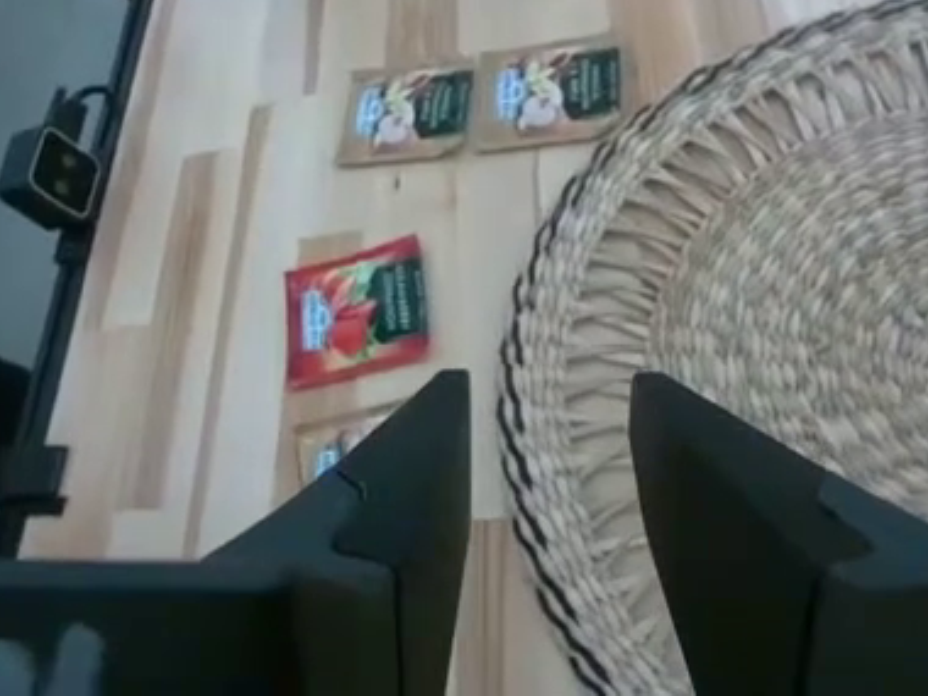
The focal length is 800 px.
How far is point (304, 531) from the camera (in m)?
0.06
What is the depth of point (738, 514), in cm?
7.1
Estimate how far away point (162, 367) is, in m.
0.41
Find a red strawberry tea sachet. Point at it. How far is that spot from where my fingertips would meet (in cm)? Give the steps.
Where the fingertips would meet: at (553, 398), depth ~ 10.9 cm
Red strawberry tea sachet: at (357, 294), depth ~ 39.5 cm
Ahead = object depth - fingertip depth = 39.5 - 10.9 = 28.6 cm
Right of the fingertips ~ -7.0 cm
Down from the fingertips ~ -0.3 cm
Total distance = sqrt(ahead**2 + right**2 + down**2) = sqrt(28.6**2 + (-7.0)**2 + (-0.3)**2) = 29.4 cm
